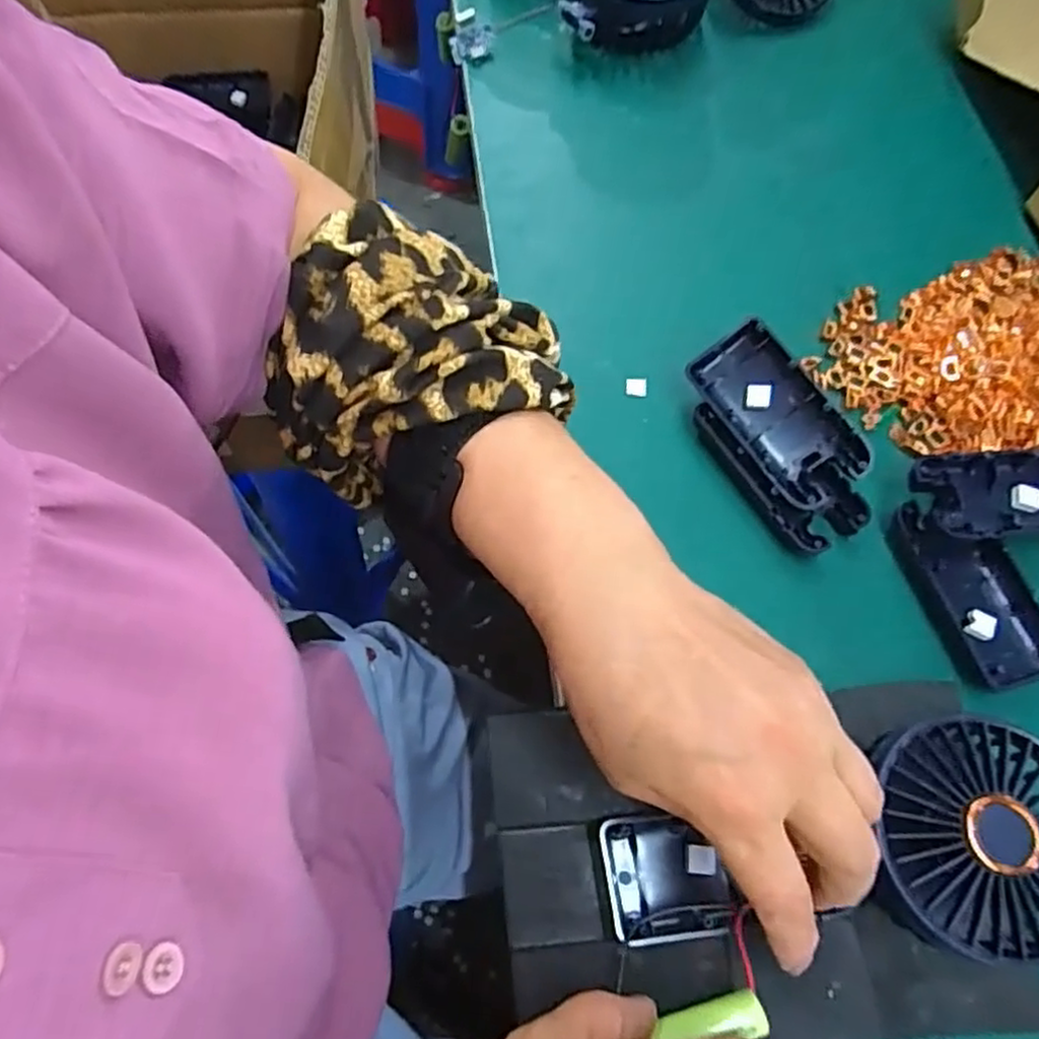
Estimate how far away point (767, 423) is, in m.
0.340
